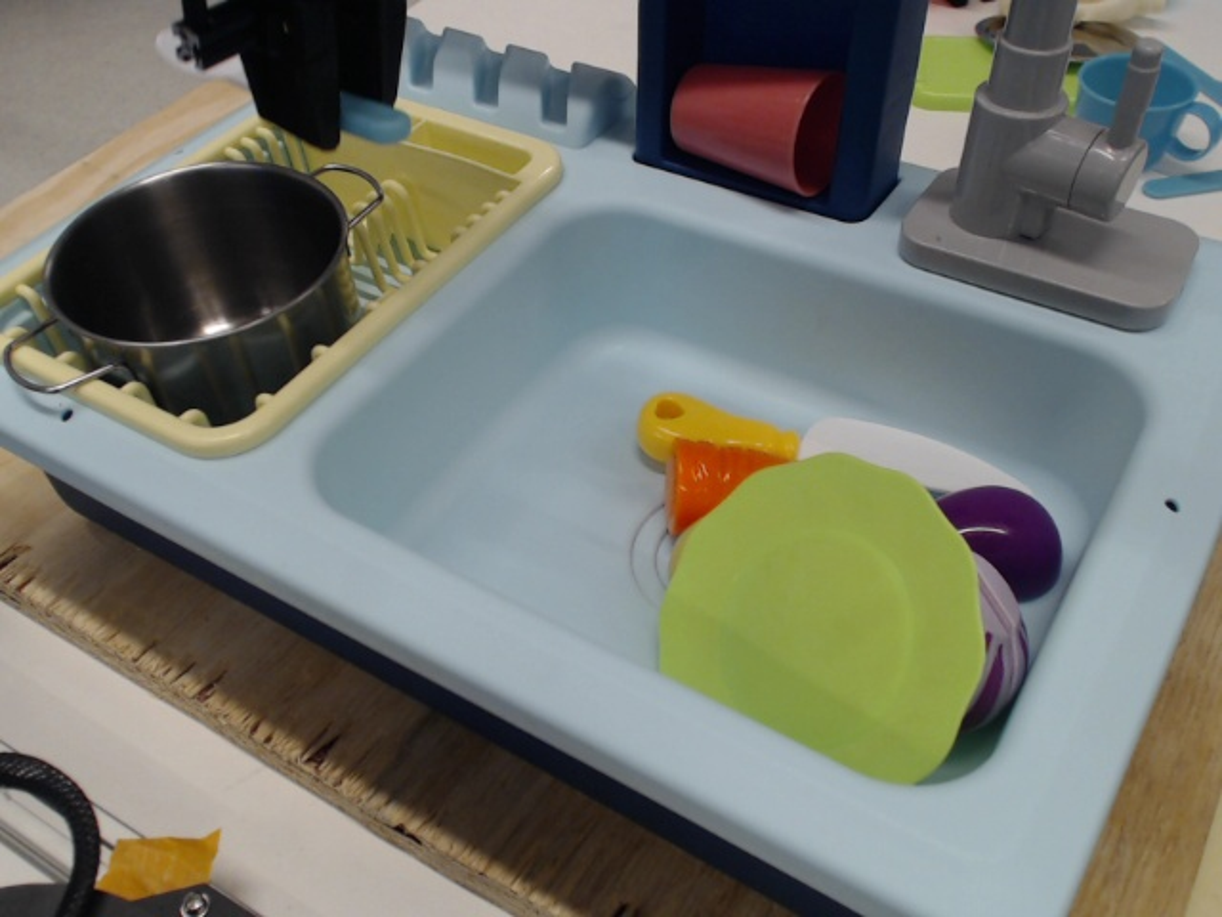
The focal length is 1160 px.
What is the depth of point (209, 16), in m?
0.294
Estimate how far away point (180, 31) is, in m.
0.297
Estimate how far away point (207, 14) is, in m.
0.293
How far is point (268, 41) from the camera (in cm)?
31.4
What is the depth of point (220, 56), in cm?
30.1
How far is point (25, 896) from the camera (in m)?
0.255
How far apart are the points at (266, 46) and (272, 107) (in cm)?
2.8
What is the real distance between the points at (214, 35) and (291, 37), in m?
0.024
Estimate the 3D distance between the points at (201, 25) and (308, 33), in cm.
2.9
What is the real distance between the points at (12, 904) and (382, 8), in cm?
25.1
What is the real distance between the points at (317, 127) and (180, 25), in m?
0.050
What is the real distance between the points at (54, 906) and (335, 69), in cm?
22.6
